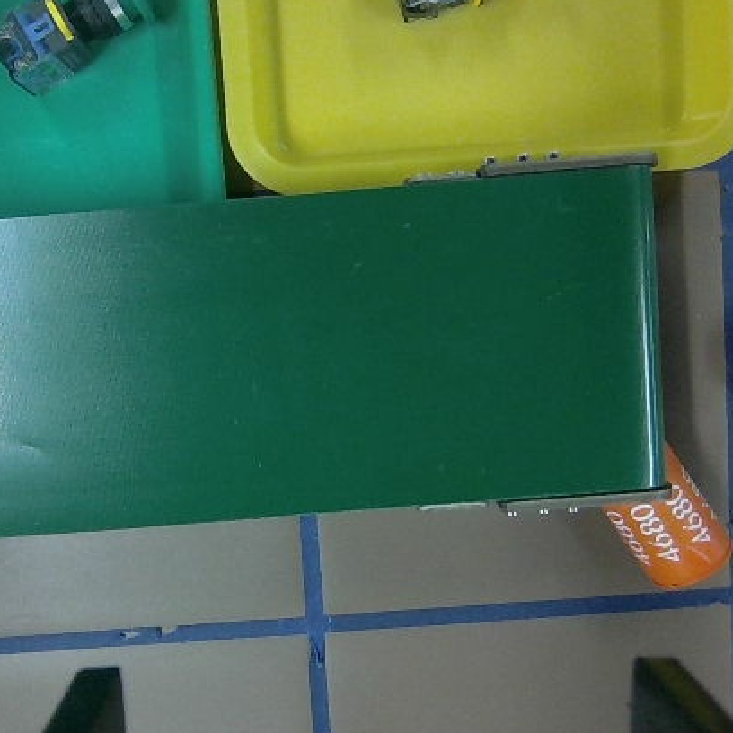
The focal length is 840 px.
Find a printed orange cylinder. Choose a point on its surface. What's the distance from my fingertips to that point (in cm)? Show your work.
Where the fingertips would meet: at (372, 681), depth: about 16.0 cm
Printed orange cylinder: at (676, 538), depth: about 41.5 cm
Forward = object depth - fingertip depth = 41.5 - 16.0 = 25.5 cm
Right of the fingertips: about 17.0 cm
Down from the fingertips: about 2.0 cm
Total distance = sqrt(forward^2 + right^2 + down^2) = sqrt(25.5^2 + 17.0^2 + 2.0^2) = 30.7 cm
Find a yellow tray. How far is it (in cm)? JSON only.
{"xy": [620, 52], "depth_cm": 43.7}
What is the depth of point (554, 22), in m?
0.436
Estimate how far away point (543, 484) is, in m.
0.386
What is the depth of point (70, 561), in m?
0.472
